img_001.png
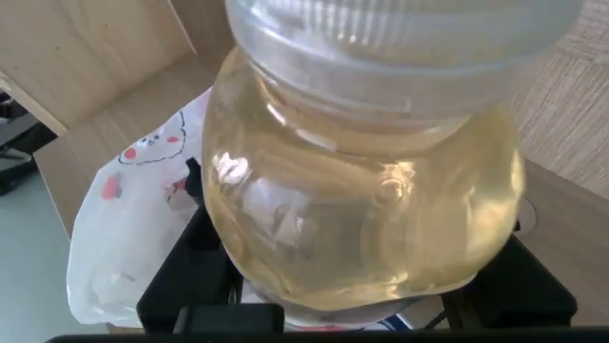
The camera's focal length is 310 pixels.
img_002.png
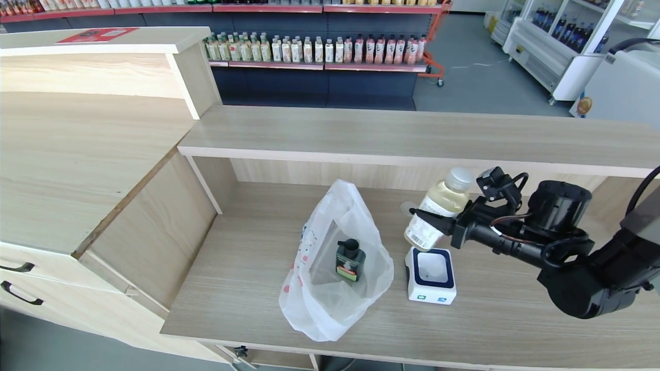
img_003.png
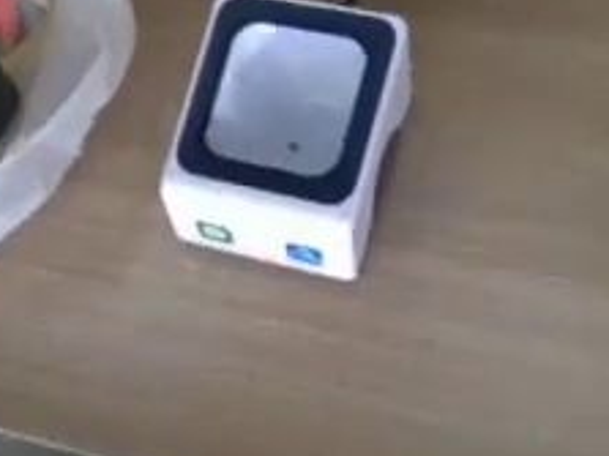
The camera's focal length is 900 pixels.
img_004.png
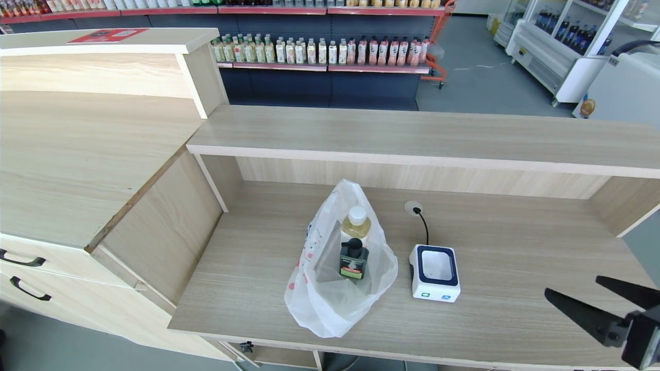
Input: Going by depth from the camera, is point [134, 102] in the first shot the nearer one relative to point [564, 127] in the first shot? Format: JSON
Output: {"result": false}
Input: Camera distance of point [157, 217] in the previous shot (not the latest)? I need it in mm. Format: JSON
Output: {"result_mm": 450}
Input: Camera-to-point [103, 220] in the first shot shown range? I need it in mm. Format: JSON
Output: {"result_mm": 305}
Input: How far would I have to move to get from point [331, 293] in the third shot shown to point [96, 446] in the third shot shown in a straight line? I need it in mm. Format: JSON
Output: {"result_mm": 132}
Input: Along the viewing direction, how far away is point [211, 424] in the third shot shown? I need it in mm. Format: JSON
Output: {"result_mm": 403}
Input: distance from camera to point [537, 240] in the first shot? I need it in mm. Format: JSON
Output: {"result_mm": 300}
